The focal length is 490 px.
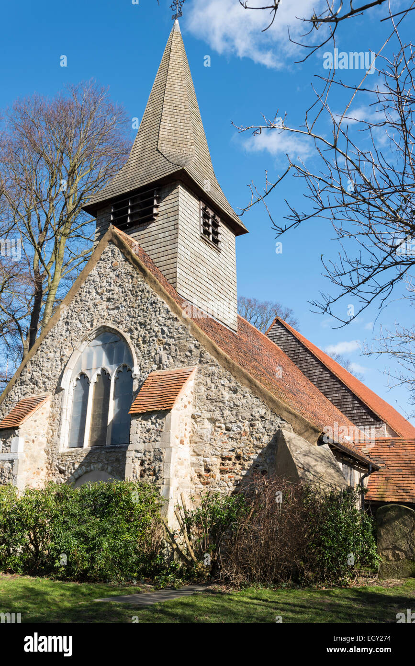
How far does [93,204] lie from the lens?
16.5 metres

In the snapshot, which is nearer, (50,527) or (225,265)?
(50,527)

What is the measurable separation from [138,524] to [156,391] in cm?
285

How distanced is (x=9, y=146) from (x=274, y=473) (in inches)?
671

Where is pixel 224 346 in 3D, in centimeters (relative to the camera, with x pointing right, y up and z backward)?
(41, -34, -1211)

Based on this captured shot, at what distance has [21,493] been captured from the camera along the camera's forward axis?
11750 mm

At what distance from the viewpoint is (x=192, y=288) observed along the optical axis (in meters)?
14.5

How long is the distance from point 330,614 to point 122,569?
4.06 m

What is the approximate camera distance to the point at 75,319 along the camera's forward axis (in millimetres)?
13547

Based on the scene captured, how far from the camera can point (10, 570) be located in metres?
9.62

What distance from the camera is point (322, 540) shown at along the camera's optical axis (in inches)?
311

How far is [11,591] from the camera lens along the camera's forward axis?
24.6 feet

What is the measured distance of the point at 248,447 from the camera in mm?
10039

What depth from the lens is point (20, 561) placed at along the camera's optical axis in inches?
376

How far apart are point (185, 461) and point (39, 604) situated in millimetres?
4255

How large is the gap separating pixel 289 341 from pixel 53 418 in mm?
12397

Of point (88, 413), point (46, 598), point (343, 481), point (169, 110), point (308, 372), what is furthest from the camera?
point (308, 372)

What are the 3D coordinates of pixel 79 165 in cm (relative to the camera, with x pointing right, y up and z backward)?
(-542, 711, -2084)

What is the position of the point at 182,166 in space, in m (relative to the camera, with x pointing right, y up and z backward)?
(-0.77, 5.13, -15.11)
